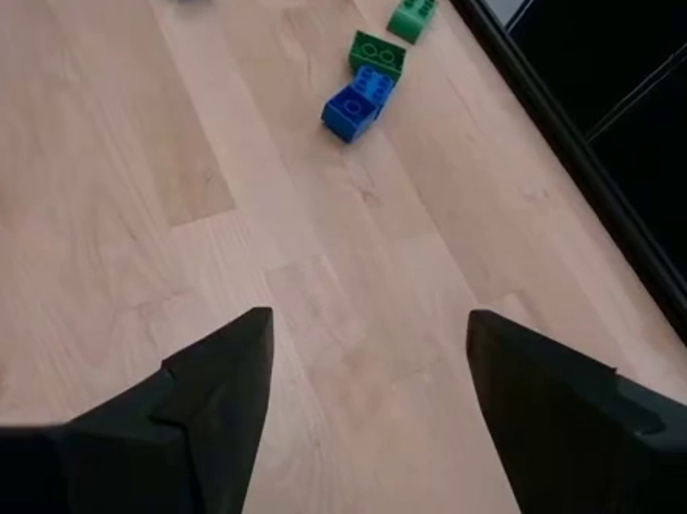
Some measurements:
To grasp the blue block seen at 349,113, the gripper must open about 37 millimeters.
The green studded plastic brick seen at 377,53 appears at a camera distance of 434 millimeters.
